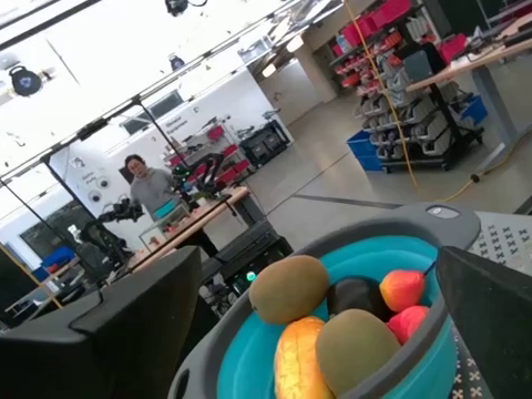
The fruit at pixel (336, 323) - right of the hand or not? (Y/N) Y.
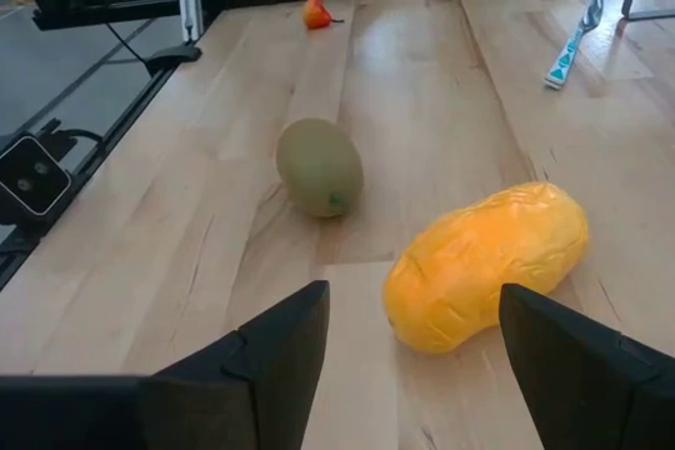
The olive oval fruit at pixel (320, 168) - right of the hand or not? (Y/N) N.
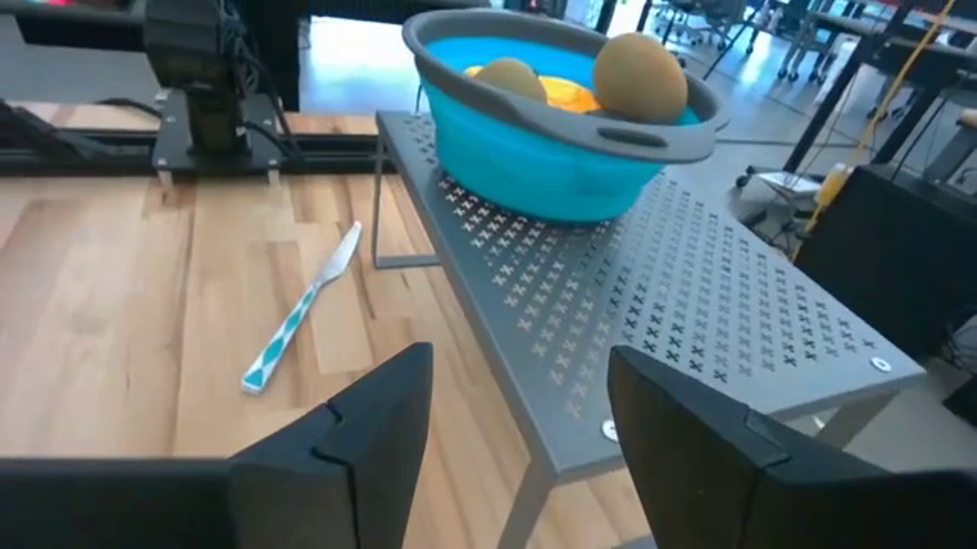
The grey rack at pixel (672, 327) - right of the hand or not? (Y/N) Y.
